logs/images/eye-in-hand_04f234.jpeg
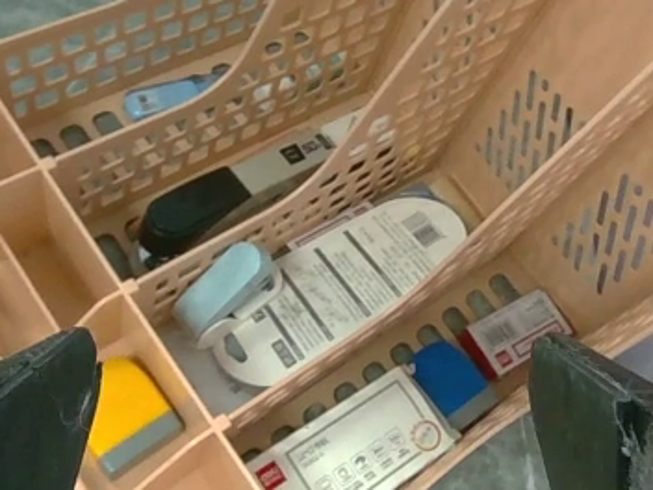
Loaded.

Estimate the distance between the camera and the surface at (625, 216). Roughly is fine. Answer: Its depth is about 419 millimetres.
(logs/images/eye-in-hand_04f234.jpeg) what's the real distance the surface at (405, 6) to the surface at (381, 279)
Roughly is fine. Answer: About 180 millimetres, straight-line.
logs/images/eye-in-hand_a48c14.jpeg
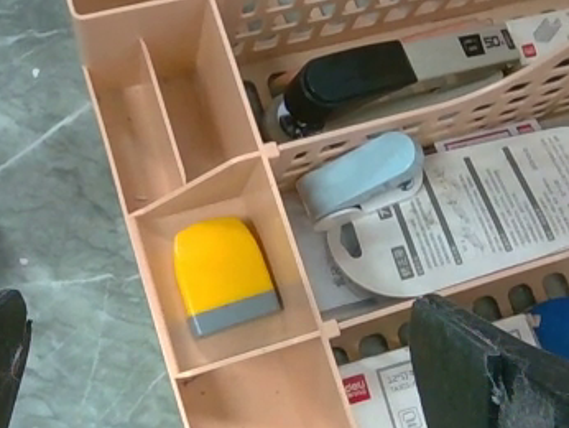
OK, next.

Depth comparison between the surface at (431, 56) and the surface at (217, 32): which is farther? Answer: The farther one is the surface at (431, 56).
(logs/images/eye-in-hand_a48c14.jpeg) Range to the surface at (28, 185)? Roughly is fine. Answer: Depth: 342 millimetres.
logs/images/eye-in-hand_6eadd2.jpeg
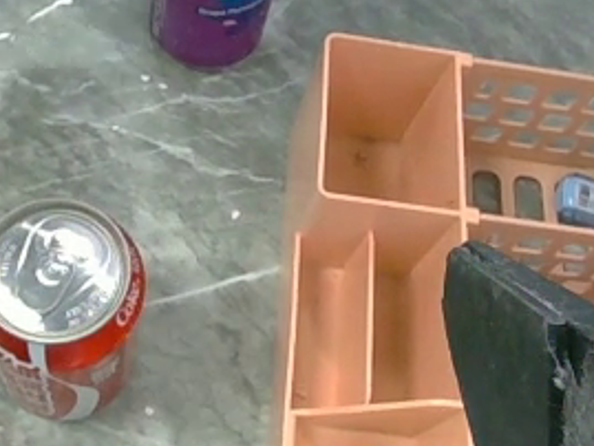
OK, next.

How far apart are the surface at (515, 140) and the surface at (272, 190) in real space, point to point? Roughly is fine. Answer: The distance is about 133 millimetres.
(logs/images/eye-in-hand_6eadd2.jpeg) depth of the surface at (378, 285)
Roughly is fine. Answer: It's 437 millimetres away.
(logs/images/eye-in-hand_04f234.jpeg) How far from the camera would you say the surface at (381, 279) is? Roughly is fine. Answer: Estimated at 434 millimetres.
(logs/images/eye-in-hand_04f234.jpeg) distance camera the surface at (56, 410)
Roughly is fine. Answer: Roughly 125 millimetres.
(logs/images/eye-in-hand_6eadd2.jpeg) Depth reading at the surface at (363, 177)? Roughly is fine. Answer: About 470 millimetres from the camera.
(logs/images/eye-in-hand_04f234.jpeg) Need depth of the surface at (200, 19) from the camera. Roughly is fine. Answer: Looks like 493 millimetres.
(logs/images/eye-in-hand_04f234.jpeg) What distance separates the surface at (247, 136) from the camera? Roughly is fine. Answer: Depth: 492 millimetres.
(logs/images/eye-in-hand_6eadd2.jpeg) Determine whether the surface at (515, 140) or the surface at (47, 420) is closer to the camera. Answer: Closer: the surface at (47, 420)
